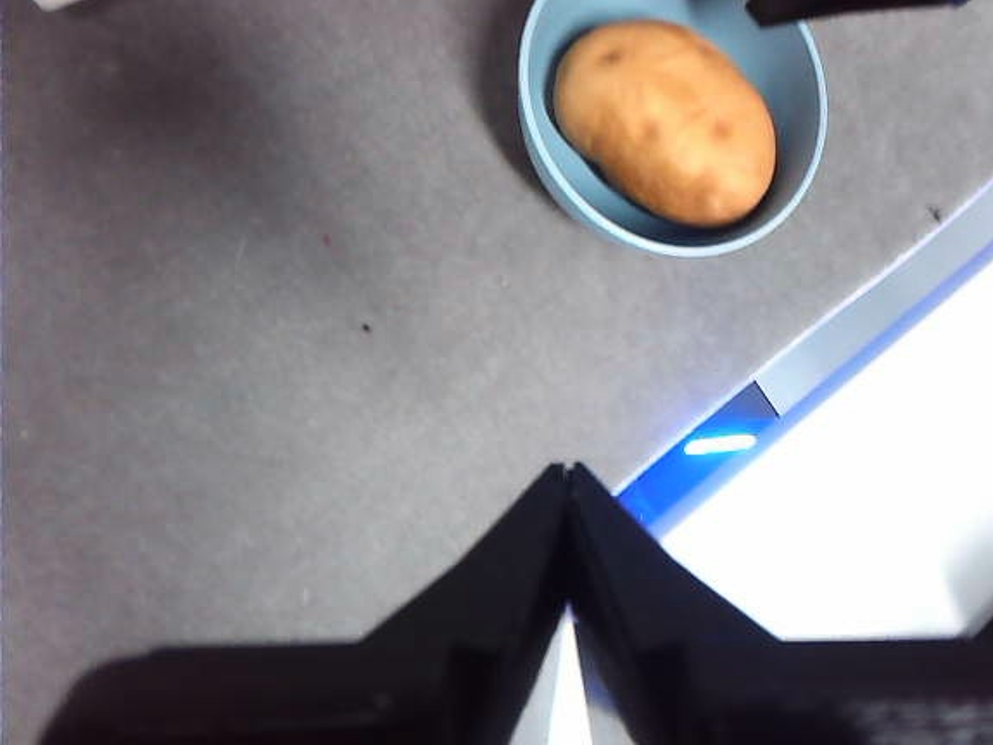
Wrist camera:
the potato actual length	92 mm.
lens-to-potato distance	287 mm.
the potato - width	62 mm.
